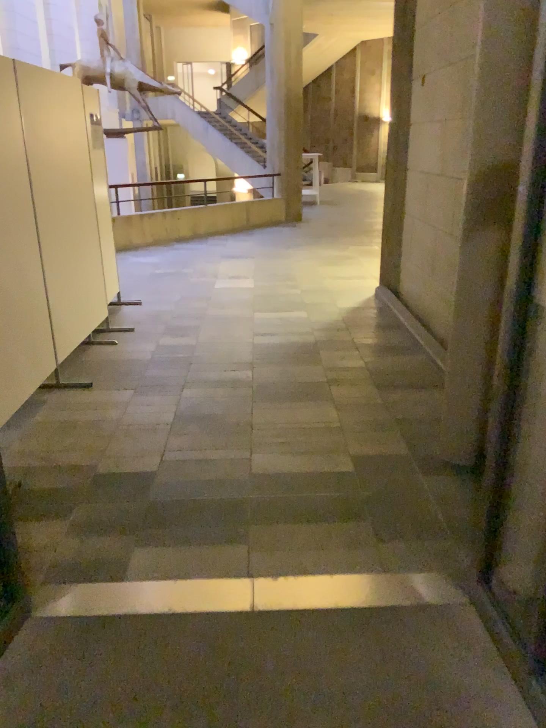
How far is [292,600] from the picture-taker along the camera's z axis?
2.08 metres

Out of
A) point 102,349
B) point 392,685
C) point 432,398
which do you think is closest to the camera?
point 392,685

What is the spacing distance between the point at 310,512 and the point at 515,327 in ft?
4.09

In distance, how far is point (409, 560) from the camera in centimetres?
225

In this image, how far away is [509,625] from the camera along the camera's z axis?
6.32 ft

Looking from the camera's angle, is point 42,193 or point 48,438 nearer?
point 48,438

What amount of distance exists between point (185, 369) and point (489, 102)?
255 centimetres

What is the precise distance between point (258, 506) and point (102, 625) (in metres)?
0.84

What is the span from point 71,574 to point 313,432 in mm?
1486

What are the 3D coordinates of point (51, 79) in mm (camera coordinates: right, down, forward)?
(-1391, -1742, 3805)

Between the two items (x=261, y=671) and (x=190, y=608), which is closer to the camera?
(x=261, y=671)

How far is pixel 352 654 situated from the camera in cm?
186

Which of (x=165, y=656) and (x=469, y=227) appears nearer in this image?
(x=165, y=656)

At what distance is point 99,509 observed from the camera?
8.53 ft

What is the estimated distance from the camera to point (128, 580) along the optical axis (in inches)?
85.8

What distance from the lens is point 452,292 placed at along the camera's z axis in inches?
107

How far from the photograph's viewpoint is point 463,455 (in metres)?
2.91

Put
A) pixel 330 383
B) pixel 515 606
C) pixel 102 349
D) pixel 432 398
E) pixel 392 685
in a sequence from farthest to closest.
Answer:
pixel 102 349 > pixel 330 383 > pixel 432 398 > pixel 515 606 > pixel 392 685

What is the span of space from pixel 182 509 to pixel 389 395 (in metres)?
1.62

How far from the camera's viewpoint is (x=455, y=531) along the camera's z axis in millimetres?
2400

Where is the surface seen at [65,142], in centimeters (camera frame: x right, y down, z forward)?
(-140, -145, 408)

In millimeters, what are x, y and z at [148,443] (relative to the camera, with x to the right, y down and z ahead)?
(-653, 461, 3178)

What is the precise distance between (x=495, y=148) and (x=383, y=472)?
59.5 inches
